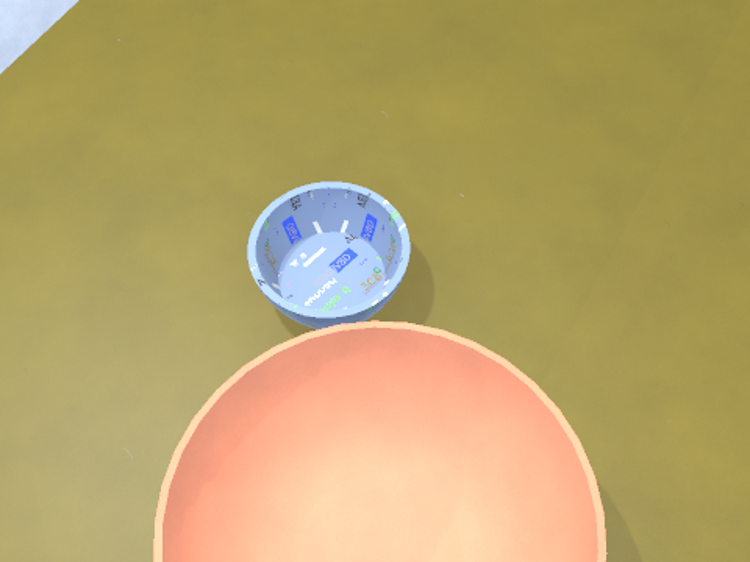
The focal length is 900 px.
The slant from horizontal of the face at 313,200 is 78°.
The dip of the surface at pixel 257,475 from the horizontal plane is 43°.
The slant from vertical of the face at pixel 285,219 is 15°.
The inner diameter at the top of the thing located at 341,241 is 0.07 metres.
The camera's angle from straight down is 31°.
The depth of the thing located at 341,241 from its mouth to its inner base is 0.03 metres.
